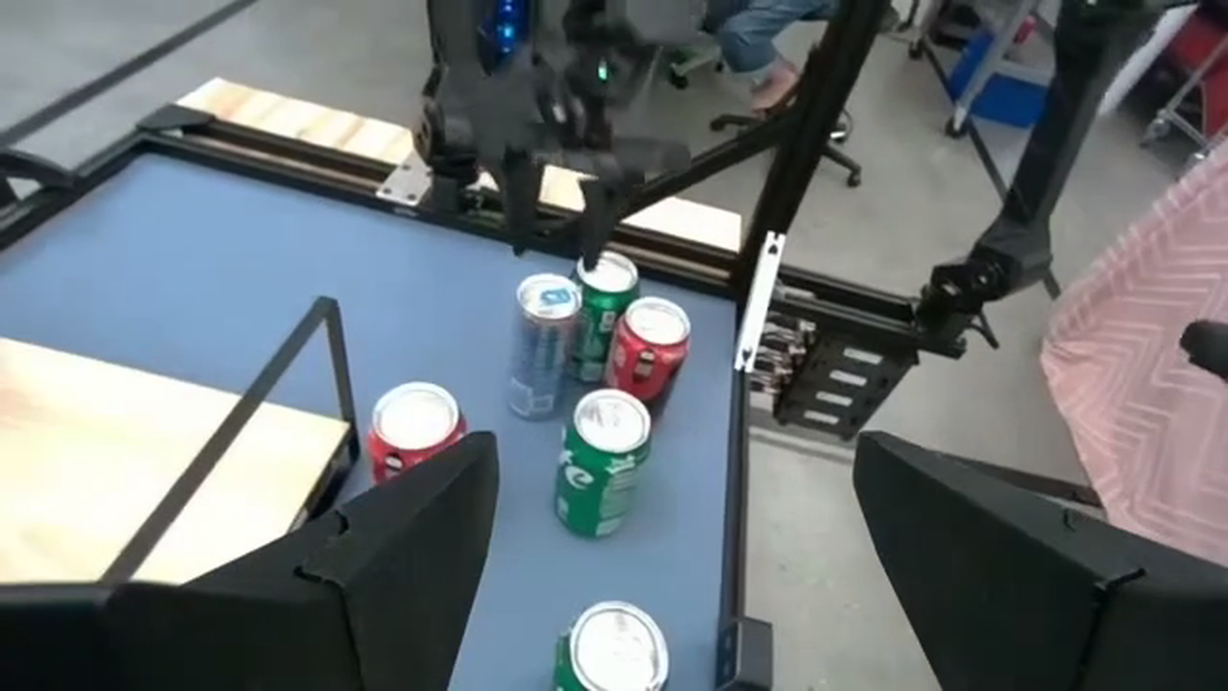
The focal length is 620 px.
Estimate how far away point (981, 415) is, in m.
1.841
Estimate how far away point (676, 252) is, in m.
0.772
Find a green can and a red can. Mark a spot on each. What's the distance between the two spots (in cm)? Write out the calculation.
Green can: pixel (611, 653), depth: about 33.7 cm
Red can: pixel (419, 419), depth: about 41.2 cm
Difference across the image: about 17.5 cm
Depth difference = 41.2 - 33.7 = 7.5 cm
Straight-line distance = sqrt(difference across the image^2 + depth difference^2) = sqrt(17.5^2 + 7.5^2) = 19.0 cm
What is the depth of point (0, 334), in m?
0.534
